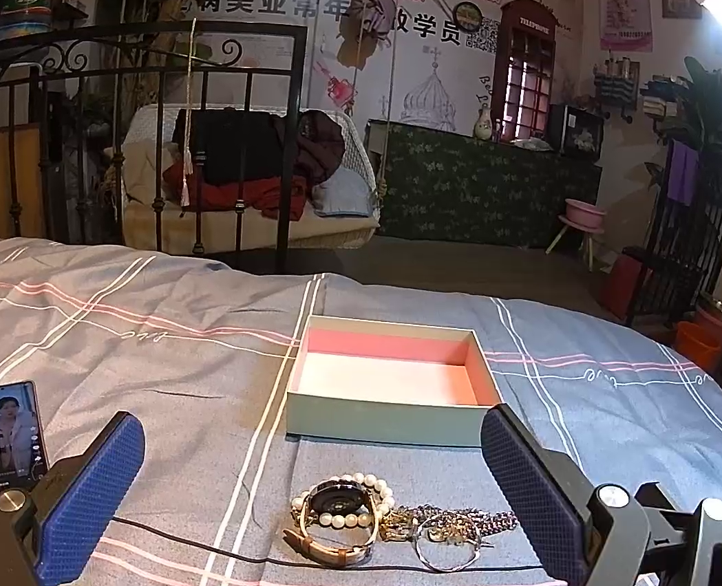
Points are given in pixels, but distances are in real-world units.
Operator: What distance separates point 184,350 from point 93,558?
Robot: Approx. 0.30 m.
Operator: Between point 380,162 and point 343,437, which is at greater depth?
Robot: Point 380,162.
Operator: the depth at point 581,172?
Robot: Approx. 2.96 m.
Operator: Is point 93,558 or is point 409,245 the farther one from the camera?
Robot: Point 409,245.
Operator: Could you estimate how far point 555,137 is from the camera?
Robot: Approx. 2.97 m.
